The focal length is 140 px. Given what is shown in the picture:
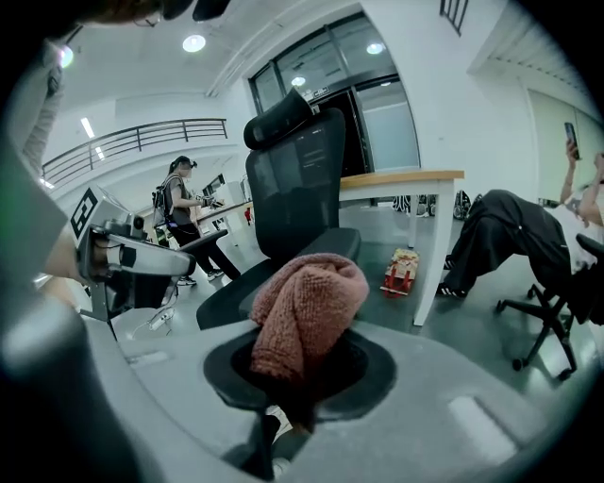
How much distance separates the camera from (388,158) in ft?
7.267

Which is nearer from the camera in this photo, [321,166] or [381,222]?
[321,166]

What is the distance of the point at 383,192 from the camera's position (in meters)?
0.409

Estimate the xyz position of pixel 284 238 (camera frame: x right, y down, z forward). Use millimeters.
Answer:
(-79, -27, 590)

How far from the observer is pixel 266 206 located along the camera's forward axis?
1.995ft

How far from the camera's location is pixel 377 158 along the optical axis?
232.4cm

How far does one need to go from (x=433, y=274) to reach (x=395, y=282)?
40.7 cm

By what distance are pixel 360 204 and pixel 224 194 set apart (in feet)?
13.537

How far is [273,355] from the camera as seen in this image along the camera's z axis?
6.5 cm

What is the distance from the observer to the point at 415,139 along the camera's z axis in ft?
5.810

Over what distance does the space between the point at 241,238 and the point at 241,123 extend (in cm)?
322.4

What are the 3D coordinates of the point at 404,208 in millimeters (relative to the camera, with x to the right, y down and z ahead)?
(1662, -590, 2039)

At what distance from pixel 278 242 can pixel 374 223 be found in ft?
5.949

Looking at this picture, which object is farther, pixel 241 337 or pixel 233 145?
pixel 233 145

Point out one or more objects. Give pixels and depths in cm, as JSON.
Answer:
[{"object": "office chair", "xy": [297, 179], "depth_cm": 48.7}, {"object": "bunched pink cloth", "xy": [306, 308], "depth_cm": 7.6}]

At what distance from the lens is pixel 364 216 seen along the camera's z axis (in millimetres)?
2361

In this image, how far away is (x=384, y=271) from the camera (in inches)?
41.83
